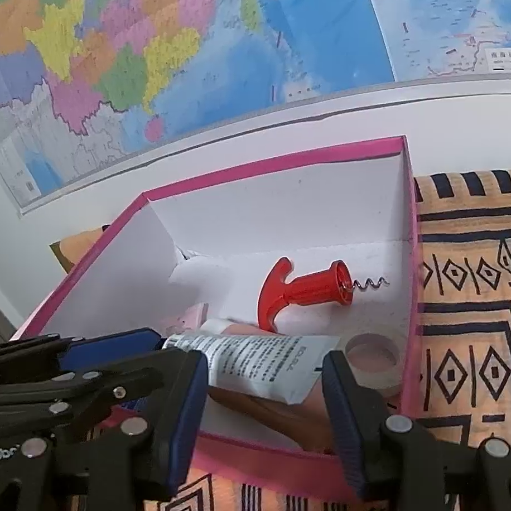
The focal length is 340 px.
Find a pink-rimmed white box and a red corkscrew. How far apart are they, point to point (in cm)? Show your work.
Pink-rimmed white box: pixel (278, 164), depth: about 29.5 cm
Red corkscrew: pixel (304, 288), depth: about 28.3 cm
Gap in the image plane: about 11.2 cm
Depth gap = 29.5 - 28.3 = 1.2 cm
Straight-line distance = sqrt(gap in the image plane^2 + depth gap^2) = sqrt(11.2^2 + 1.2^2) = 11.3 cm
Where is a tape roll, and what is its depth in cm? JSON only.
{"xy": [372, 361], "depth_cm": 21.0}
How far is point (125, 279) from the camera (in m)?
0.350
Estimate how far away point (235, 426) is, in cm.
23.1
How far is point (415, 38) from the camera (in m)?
0.212
